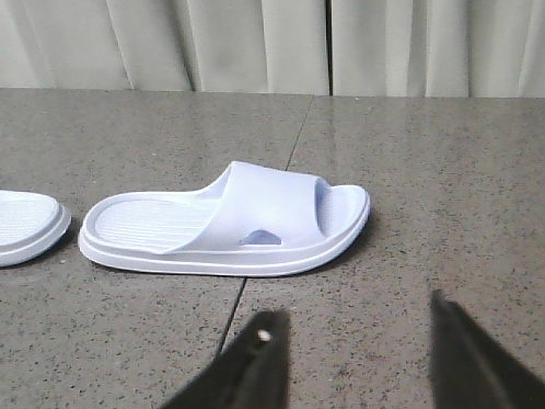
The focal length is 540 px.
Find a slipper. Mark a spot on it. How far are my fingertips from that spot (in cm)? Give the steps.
Where the fingertips would meet: pixel (360, 347), depth ~ 11.7 cm
Slipper: pixel (261, 222), depth ~ 42.0 cm
Ahead = object depth - fingertip depth = 42.0 - 11.7 = 30.3 cm
Right of the fingertips ~ -7.0 cm
Down from the fingertips ~ -1.4 cm
Total distance = sqrt(ahead**2 + right**2 + down**2) = sqrt(30.3**2 + (-7.0)**2 + (-1.4)**2) = 31.1 cm
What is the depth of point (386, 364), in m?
0.351
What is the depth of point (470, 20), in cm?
70.5
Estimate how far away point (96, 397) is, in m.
0.333
